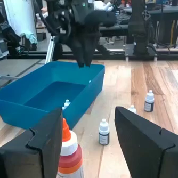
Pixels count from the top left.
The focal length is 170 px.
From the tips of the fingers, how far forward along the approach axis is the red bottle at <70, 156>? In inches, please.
The remaining forward travel before the fingers are even with the red bottle at <70, 156> is 2.2 in.
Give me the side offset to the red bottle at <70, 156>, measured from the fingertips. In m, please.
The left/right displacement of the red bottle at <70, 156> relative to the tool tip is 0.013 m to the left.
